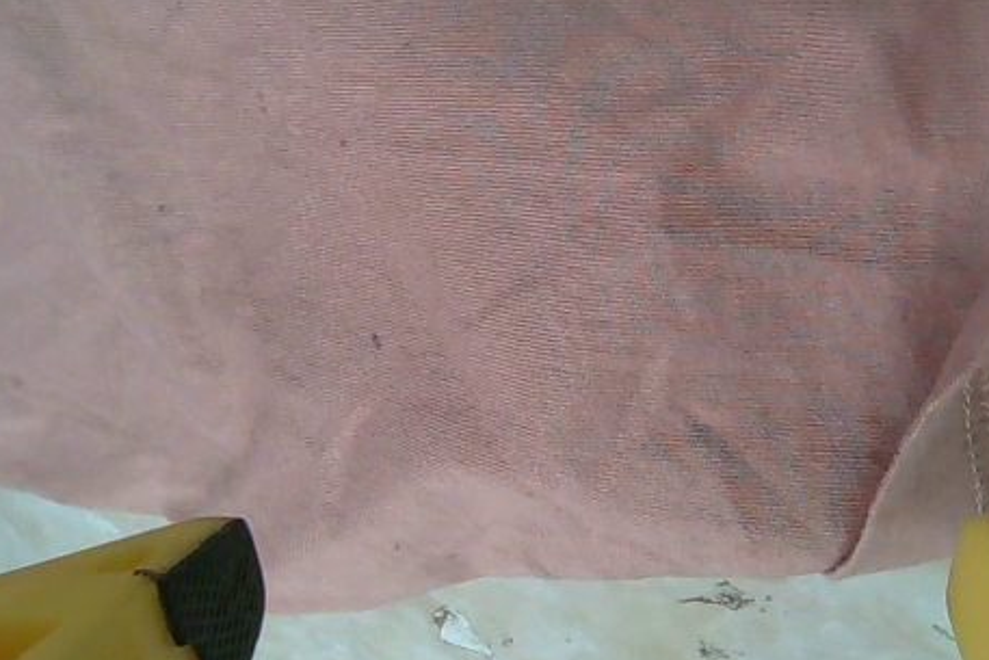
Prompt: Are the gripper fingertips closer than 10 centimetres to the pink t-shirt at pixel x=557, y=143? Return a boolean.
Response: True

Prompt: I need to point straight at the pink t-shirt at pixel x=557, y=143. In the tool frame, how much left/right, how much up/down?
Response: Left 0.8 centimetres; up 2.4 centimetres

